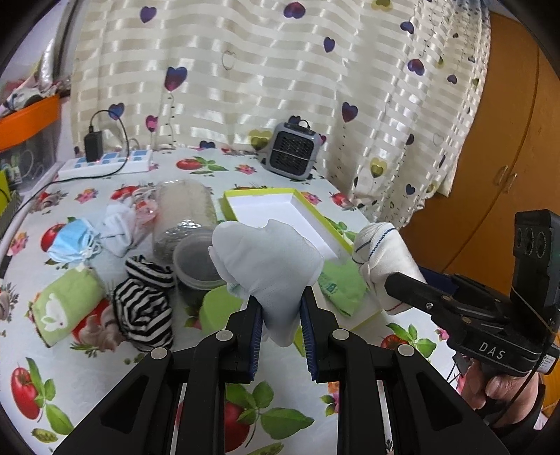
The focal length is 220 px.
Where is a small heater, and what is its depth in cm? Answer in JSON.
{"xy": [292, 149], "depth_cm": 49.0}
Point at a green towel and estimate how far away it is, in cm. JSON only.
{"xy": [343, 283], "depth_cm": 28.8}
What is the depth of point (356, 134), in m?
0.573
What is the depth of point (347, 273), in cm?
30.2
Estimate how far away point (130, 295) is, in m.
0.175
